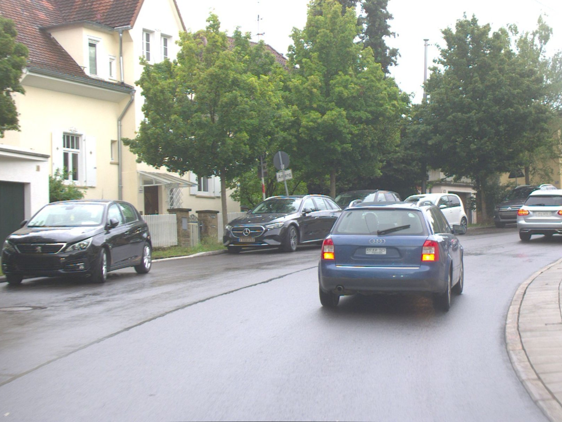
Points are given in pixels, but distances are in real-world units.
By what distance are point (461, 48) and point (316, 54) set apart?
40.1ft

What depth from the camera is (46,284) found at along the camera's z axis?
20.7 meters

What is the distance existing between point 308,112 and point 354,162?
303cm

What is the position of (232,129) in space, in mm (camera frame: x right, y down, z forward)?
(-1334, -2219, 33231)

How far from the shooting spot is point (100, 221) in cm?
2337

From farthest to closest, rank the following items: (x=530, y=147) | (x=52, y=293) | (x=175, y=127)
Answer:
1. (x=530, y=147)
2. (x=175, y=127)
3. (x=52, y=293)

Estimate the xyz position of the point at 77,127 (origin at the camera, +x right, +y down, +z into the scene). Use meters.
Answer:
(-6.45, -2.62, 38.01)

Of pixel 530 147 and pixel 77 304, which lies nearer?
pixel 77 304

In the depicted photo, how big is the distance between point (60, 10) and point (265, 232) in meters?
15.0

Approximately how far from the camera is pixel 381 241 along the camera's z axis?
1492cm

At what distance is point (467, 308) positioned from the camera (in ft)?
53.8

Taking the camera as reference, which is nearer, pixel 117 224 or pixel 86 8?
pixel 117 224

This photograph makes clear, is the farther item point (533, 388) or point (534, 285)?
point (534, 285)

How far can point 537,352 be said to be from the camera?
463 inches

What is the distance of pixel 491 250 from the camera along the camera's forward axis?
30050 millimetres

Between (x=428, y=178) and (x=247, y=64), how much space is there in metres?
20.4

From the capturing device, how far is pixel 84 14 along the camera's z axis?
4177 cm

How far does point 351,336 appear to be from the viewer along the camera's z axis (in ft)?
43.7

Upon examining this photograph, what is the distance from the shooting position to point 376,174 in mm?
42349

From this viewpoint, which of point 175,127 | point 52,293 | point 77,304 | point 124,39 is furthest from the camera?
point 124,39

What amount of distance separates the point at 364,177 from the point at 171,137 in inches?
439

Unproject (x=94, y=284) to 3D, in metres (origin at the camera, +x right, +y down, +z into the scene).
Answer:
(-3.19, 1.25, 20.53)

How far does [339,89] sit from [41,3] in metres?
10.6
